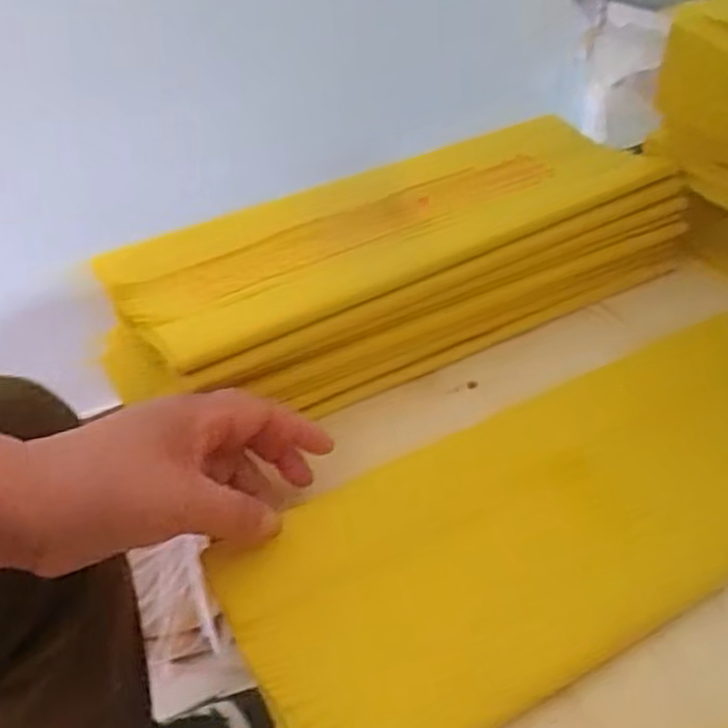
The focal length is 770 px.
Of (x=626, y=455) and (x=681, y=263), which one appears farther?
(x=681, y=263)

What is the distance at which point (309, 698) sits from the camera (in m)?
0.29

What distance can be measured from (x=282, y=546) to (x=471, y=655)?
96 mm

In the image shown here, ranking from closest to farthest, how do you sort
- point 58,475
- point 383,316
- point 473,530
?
point 58,475 < point 473,530 < point 383,316

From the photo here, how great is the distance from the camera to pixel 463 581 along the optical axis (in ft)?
1.10

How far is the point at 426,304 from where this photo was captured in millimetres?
454

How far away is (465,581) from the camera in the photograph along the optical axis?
13.24 inches

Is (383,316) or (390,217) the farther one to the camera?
(390,217)

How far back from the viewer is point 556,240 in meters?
0.49

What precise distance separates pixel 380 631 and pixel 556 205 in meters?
0.30

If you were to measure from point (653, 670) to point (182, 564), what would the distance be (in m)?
0.62

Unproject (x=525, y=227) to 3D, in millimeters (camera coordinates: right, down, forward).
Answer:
(100, -84, 477)

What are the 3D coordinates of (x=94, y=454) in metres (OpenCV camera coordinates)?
(-0.107, 0.036, 0.305)

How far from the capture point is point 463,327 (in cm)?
47.5

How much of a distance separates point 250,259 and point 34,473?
0.675 ft

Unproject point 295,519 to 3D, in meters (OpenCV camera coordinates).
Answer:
(-0.032, 0.073, 0.364)

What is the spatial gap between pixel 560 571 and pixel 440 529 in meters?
0.06

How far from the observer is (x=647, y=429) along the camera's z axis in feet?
1.34

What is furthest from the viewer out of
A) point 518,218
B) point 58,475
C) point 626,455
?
point 518,218

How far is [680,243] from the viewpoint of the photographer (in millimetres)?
542

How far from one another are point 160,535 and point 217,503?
26 millimetres

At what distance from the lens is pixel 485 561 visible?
1.130 ft

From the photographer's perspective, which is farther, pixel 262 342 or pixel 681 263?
pixel 681 263
